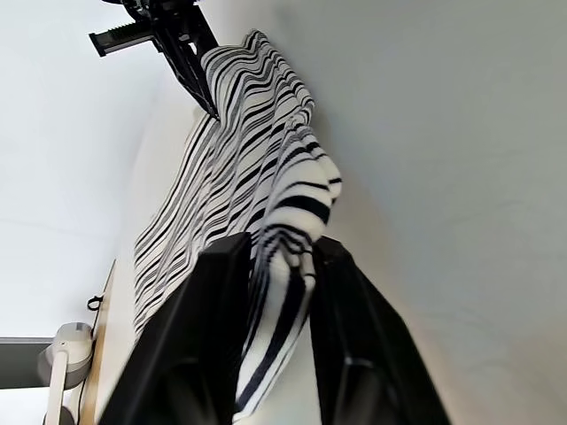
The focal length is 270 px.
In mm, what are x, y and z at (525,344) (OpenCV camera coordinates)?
(74, 36, 82)

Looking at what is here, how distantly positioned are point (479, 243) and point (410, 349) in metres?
0.062

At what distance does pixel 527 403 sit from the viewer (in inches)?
3.09

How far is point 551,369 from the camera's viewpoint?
3.00 inches

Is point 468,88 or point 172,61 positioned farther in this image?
point 172,61

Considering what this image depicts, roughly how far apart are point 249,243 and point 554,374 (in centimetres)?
9.6

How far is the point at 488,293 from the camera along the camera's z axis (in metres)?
0.092

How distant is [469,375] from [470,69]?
0.119m

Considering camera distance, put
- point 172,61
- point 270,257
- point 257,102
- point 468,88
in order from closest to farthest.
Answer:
point 270,257 → point 468,88 → point 257,102 → point 172,61

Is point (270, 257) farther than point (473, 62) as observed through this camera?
No

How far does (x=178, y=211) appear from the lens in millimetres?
290

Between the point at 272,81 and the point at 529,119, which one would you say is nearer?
the point at 529,119

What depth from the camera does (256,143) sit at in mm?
170

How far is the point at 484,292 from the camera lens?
9.3 centimetres

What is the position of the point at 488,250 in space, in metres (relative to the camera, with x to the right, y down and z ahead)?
(0.072, 0.008, 0.094)

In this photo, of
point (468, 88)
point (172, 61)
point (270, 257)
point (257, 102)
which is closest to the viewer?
point (270, 257)

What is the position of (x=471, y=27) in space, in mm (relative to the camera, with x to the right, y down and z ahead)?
(81, -86, 115)

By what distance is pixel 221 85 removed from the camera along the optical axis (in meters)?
0.202

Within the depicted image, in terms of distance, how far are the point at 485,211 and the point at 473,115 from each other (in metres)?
0.040

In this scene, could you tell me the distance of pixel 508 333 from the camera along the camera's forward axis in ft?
0.281

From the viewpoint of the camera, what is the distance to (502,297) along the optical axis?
0.089 meters
